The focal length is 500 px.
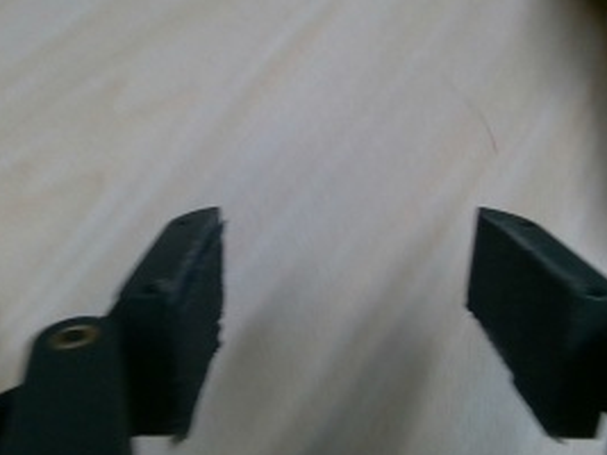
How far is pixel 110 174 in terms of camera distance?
14.4 centimetres

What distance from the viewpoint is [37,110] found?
0.154 meters

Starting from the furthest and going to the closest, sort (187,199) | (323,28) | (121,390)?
(323,28), (187,199), (121,390)

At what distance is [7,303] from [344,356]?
87 millimetres

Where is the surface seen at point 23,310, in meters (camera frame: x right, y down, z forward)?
(-0.072, 0.021, 0.126)

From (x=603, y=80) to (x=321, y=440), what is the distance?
0.142 meters

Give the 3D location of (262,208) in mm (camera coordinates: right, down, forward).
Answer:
(-11, -6, 139)

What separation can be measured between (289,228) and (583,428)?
0.083 meters

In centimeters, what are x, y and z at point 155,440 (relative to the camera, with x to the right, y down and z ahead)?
(-3.4, 4.8, 11.3)

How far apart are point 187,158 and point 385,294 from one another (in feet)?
0.228

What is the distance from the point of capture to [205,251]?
86mm

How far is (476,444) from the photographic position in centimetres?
11.3

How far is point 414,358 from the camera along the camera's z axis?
0.121m

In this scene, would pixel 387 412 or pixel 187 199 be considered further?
pixel 187 199

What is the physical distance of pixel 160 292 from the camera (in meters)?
0.071

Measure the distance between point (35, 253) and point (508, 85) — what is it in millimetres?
150

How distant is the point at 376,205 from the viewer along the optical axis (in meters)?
0.139

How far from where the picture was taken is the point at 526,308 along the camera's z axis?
0.081 metres

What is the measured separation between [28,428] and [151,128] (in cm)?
11.2

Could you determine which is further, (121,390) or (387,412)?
(387,412)

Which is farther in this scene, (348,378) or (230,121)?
(230,121)

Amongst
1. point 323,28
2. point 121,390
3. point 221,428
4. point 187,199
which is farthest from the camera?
point 323,28

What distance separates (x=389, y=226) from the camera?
13.6 centimetres
